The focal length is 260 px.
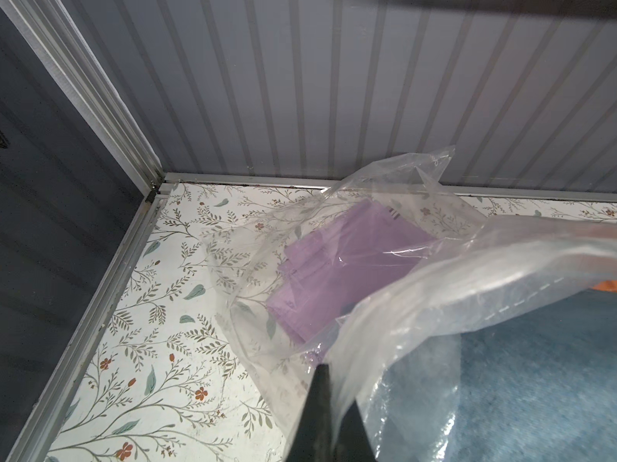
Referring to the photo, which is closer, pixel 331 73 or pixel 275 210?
pixel 331 73

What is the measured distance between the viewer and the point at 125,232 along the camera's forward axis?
0.54 m

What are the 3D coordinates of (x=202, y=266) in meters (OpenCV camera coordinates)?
(-0.172, 0.055, 0.440)

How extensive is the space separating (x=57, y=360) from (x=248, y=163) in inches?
16.69

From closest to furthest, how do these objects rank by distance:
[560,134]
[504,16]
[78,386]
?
[504,16] → [78,386] → [560,134]

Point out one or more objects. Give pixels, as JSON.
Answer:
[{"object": "lilac trousers", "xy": [343, 271]}, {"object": "light blue denim trousers", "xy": [559, 380]}]

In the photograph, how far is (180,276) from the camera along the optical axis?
1.420 feet

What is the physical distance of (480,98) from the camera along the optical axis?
15.49 inches

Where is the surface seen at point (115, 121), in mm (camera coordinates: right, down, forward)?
(-329, -177, 471)

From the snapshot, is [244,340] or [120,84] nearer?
[244,340]

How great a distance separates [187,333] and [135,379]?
0.07 meters

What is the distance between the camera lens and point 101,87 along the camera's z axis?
43.5 cm

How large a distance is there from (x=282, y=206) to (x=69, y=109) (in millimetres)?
345

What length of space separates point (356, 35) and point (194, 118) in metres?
0.30

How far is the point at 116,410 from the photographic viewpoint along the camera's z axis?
34.0 cm

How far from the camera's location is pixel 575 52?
330mm

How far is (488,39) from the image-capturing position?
0.33 m

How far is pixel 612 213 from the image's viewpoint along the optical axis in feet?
1.52
